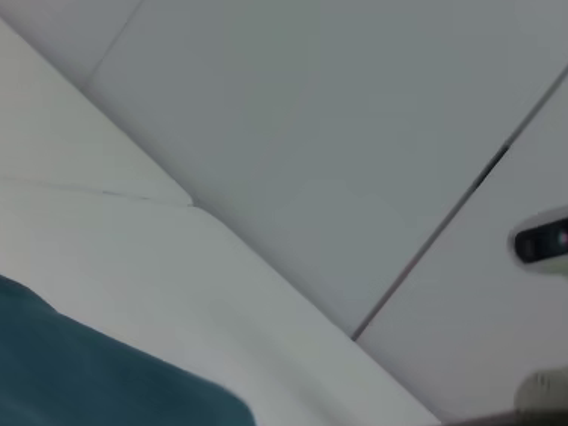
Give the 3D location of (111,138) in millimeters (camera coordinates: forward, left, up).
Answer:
(855, 163, 70)

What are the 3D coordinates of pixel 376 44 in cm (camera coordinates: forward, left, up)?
(82.8, -8.3, 15.2)

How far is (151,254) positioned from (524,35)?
368 millimetres

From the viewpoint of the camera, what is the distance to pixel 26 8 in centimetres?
96.7

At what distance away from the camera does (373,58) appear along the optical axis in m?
0.828

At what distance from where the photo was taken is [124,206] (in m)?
0.706

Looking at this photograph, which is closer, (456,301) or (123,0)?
(456,301)

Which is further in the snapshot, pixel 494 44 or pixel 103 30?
pixel 103 30

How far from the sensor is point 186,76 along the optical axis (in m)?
0.895

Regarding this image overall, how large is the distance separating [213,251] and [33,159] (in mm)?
178

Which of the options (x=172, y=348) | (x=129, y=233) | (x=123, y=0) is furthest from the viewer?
(x=123, y=0)

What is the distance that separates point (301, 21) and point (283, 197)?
0.541 ft

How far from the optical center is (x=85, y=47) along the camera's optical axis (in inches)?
36.98

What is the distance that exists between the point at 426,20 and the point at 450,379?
0.309 m

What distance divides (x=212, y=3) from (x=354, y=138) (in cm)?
20.0

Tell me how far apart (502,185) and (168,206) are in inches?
11.07

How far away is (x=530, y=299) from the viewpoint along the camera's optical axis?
0.774 metres

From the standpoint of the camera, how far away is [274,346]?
666mm

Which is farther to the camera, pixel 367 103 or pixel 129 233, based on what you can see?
pixel 367 103

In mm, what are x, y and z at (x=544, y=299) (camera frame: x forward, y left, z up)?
(771, -209, -69)

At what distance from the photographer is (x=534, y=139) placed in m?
0.778

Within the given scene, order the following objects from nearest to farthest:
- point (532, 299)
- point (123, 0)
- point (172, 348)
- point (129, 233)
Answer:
point (172, 348) < point (129, 233) < point (532, 299) < point (123, 0)

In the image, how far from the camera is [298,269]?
2.761 ft
